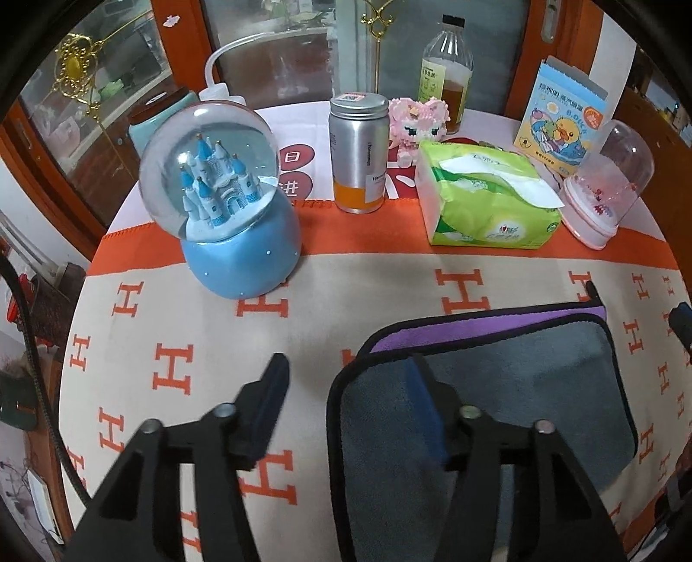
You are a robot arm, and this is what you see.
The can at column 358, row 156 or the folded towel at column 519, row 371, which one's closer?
The folded towel.
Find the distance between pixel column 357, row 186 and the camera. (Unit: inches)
9.1 inches.
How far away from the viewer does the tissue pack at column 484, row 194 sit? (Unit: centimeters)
18.7 centimeters.
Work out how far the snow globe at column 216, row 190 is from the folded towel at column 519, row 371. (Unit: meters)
0.260 meters.
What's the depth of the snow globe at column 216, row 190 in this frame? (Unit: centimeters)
15.0 centimeters.
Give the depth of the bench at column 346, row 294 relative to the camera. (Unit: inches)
8.7 inches.
